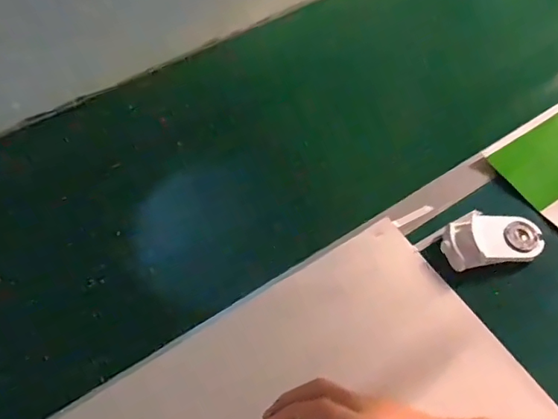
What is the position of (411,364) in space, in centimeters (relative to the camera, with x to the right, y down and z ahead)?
(14.3, 16.6, 51.6)

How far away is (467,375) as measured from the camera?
48.4 cm

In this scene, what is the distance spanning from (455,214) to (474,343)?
161 mm

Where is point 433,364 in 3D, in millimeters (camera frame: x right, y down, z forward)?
(164, 164, 506)

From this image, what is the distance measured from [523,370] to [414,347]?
0.380 ft

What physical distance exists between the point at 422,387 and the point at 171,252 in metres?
0.52

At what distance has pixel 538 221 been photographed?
545 mm

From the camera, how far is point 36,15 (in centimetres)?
72.3

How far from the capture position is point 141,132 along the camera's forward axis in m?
0.86

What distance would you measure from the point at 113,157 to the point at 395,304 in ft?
1.63

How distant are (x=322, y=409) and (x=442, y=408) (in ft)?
0.61

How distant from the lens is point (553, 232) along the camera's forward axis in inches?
21.10

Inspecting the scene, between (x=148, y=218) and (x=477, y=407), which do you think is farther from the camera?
(x=148, y=218)

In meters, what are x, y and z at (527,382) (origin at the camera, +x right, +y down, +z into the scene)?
(0.243, 0.169, 0.449)

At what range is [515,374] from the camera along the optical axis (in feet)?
1.50

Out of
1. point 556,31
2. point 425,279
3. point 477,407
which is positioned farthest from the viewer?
point 556,31

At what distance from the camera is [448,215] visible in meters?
0.58

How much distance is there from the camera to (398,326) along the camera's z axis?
1.767ft

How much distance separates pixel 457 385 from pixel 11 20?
0.67 meters

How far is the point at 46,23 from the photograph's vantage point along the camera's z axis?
2.405 ft

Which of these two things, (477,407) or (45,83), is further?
(45,83)

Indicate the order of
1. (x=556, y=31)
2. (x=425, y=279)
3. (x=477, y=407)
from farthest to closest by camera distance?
(x=556, y=31), (x=425, y=279), (x=477, y=407)
